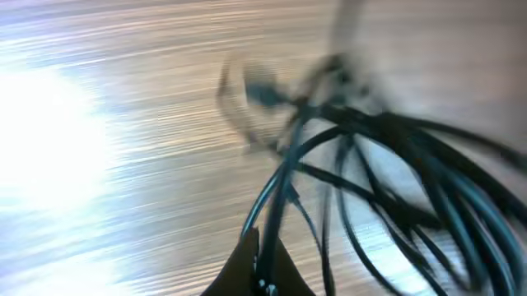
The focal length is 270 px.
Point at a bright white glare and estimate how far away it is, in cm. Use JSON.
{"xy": [55, 159], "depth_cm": 25.7}
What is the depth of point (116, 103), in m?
0.27
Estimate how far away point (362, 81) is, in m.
0.32
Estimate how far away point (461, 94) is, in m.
0.35
